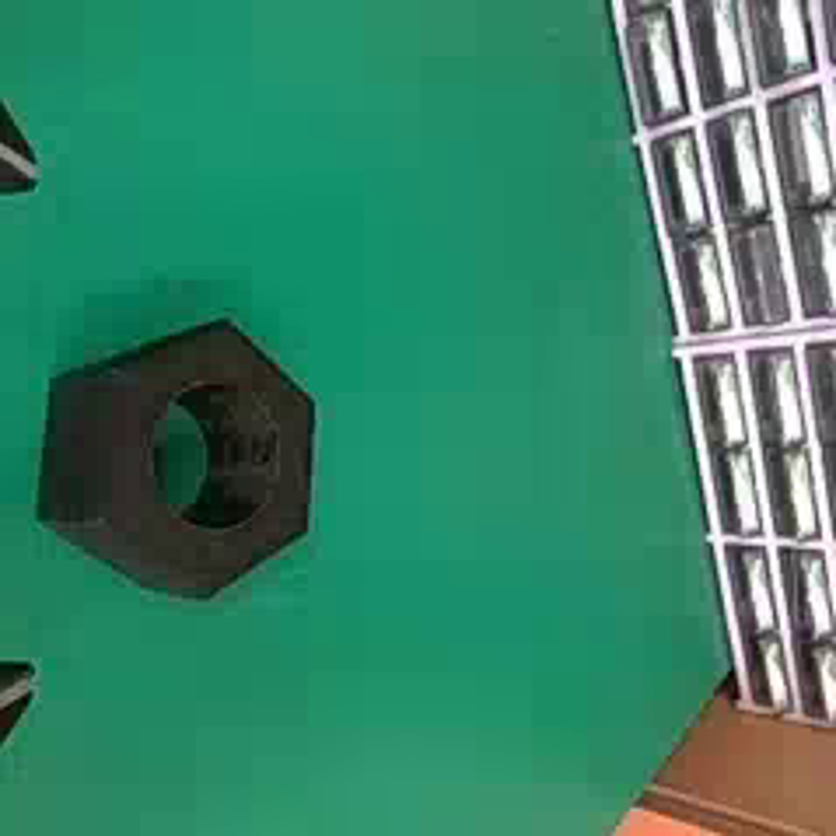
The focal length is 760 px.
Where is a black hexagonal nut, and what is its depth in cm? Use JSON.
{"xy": [183, 550], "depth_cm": 25.1}
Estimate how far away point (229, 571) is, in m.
0.263
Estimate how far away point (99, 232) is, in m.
0.286
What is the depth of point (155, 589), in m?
0.276
